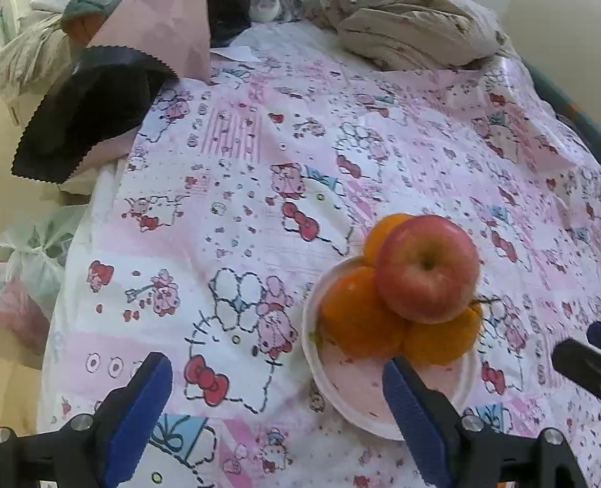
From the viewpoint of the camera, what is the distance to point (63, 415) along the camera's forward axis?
0.179m

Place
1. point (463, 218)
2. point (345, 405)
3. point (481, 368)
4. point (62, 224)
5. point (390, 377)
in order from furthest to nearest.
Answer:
point (62, 224) → point (463, 218) → point (481, 368) → point (345, 405) → point (390, 377)

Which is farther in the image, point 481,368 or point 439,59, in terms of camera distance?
point 439,59

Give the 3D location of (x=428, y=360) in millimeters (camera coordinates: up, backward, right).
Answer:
(-107, -269, 124)

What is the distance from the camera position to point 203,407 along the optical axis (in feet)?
0.716

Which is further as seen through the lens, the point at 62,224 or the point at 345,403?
the point at 62,224

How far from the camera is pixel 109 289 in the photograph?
0.254 metres

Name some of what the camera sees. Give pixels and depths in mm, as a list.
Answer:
- folded beige blanket (418, 34): 685 mm
- red apple (428, 268): 207 mm
- white plate (341, 392): 255 mm
- plastic bag (23, 264): 475 mm

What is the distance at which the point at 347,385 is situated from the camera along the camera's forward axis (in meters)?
0.265

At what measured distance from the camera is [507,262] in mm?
409

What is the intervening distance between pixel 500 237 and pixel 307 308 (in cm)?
35.9

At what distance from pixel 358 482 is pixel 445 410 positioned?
203 millimetres

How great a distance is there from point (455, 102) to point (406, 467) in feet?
2.650

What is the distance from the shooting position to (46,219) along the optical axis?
54.2 cm

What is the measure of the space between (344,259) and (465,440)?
29.3cm

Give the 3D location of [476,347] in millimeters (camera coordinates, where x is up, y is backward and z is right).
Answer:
(-120, -326, 216)

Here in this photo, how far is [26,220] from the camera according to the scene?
53.6 cm

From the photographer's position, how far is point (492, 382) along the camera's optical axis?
0.301 m
